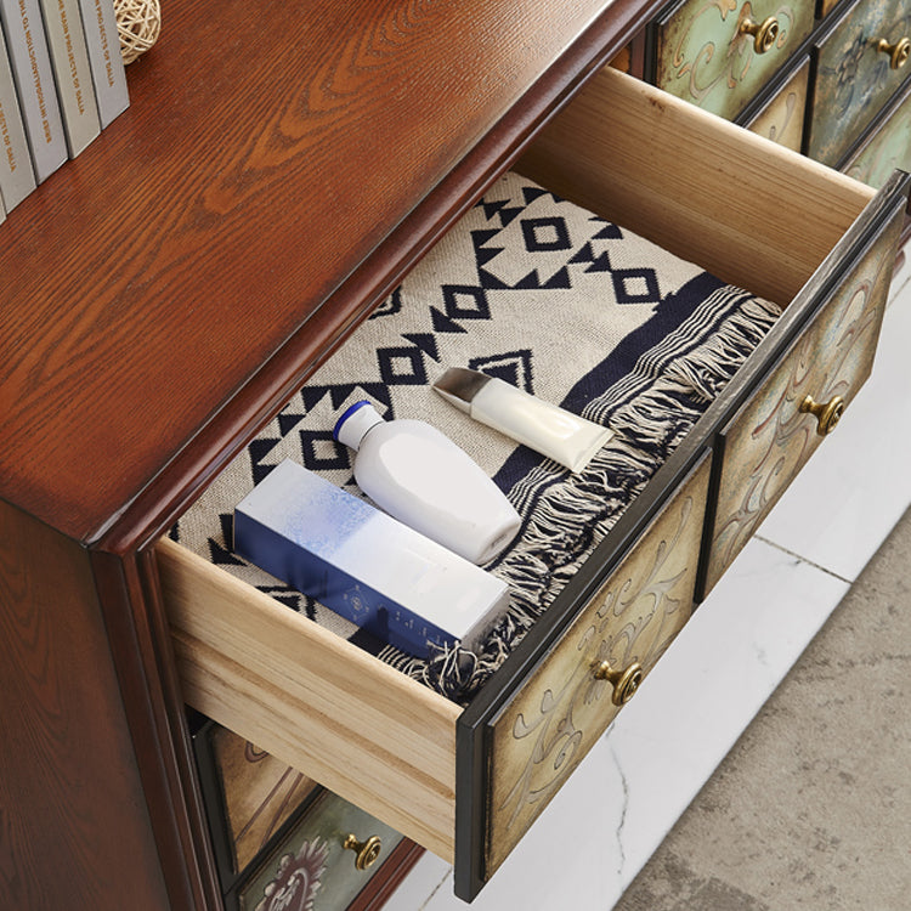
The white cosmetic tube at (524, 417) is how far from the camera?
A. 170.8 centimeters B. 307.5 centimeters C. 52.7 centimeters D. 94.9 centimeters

A. 170.8 centimeters

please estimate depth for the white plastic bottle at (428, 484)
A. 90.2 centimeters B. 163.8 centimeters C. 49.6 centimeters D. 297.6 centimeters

B. 163.8 centimeters

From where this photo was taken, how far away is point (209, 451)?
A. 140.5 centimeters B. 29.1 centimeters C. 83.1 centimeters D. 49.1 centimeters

A. 140.5 centimeters

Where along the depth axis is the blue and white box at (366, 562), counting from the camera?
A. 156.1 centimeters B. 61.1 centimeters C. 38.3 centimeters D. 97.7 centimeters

A. 156.1 centimeters

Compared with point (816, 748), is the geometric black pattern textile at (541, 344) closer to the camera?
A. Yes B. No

A. Yes

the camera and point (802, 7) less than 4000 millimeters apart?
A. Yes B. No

A. Yes

